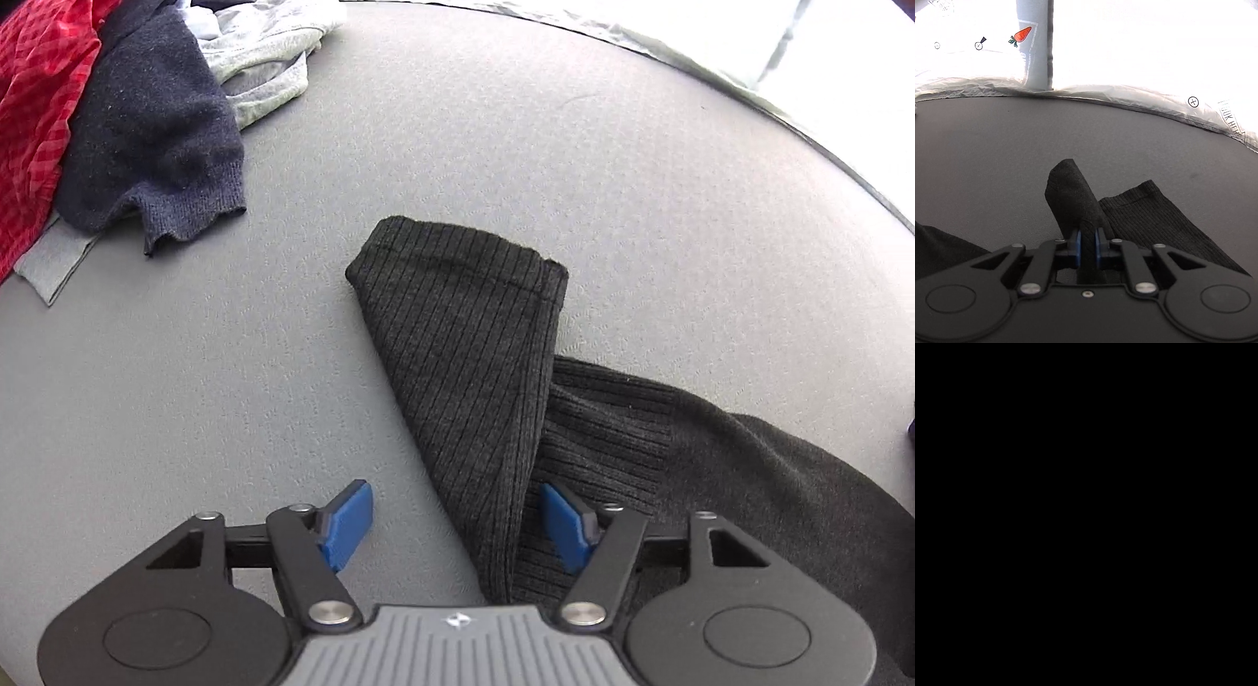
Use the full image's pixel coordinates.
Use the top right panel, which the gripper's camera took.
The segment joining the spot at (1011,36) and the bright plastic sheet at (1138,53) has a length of thirty centimetres.
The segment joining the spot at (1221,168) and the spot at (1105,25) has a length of thirty-seven centimetres.
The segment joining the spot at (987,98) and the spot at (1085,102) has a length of twenty-seven centimetres.
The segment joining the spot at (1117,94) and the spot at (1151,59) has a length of twelve centimetres.
